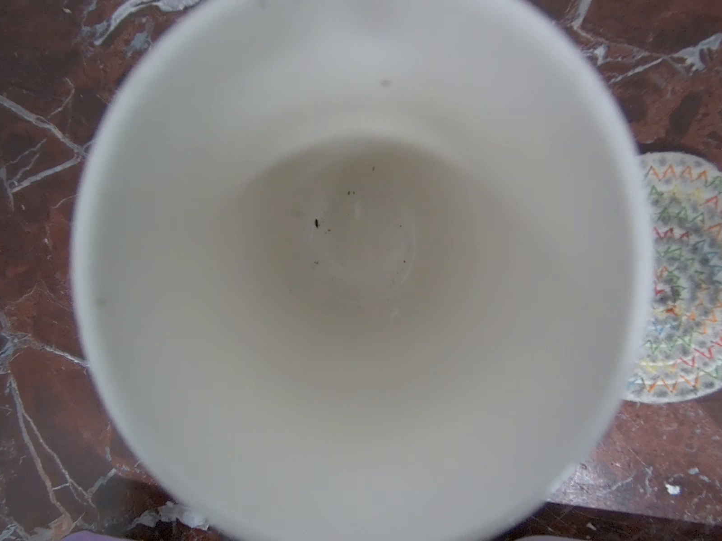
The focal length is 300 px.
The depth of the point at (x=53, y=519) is 19.1 centimeters.
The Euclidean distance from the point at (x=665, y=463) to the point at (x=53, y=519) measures 35.3 centimeters.
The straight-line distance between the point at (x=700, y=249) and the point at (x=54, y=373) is 34.8 centimeters.
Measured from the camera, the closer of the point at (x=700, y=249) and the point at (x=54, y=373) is the point at (x=700, y=249).
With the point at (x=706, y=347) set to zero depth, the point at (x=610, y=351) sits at -9.3 centimeters.
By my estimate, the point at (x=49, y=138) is 17.2 centimeters from the camera.
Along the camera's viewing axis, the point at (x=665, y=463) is 15.3 centimeters out.
